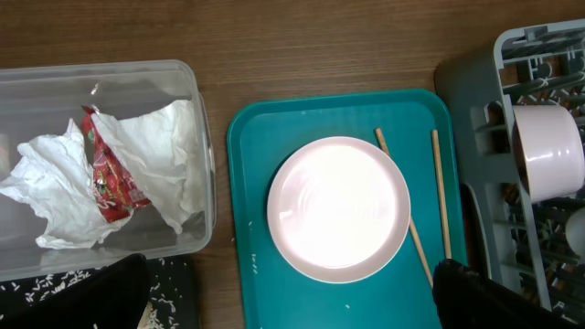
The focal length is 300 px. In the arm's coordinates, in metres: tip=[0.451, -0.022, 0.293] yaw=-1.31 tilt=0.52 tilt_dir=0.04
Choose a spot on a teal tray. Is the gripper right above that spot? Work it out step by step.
Teal tray: pixel (291, 302)
Spot straight below the gripper: (264, 202)
Gap right in the picture ≈ 0.037 m
Gap up in the picture ≈ -0.130 m
Picture right, in the arm's axes = (cos(yaw), sin(yaw)) = (cos(-1.31), sin(-1.31)) = (0.258, -0.966)
Picture up, in the arm's axes = (-sin(yaw), cos(yaw)) = (0.966, 0.258)
Move = gap right × picture right + gap up × picture up = 0.037 × (0.258, -0.966) + (-0.130) × (0.966, 0.258) = (-0.116, -0.069) m
Goal = tip + move = (0.451, -0.022) + (-0.116, -0.069) = (0.335, -0.091) m
Distance to move = √((-0.116)² + (-0.069)²) = 0.135 m
Lined up (within 0.02 m)? 0.135 ≥ 0.02, so no
